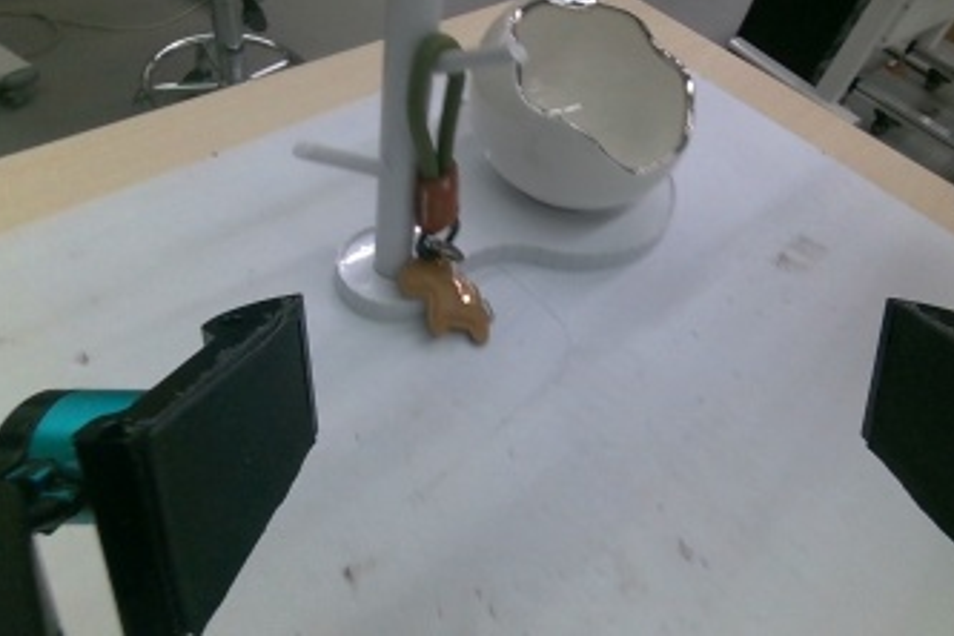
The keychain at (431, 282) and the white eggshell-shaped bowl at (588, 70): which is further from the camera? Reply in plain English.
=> Seen from the camera, of the keychain at (431, 282) and the white eggshell-shaped bowl at (588, 70) the further one is the white eggshell-shaped bowl.
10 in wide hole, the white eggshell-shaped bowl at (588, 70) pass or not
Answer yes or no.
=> yes
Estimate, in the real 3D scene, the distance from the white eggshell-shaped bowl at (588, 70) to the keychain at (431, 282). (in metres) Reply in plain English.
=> Between the white eggshell-shaped bowl at (588, 70) and the keychain at (431, 282), the distance is 0.18 m.
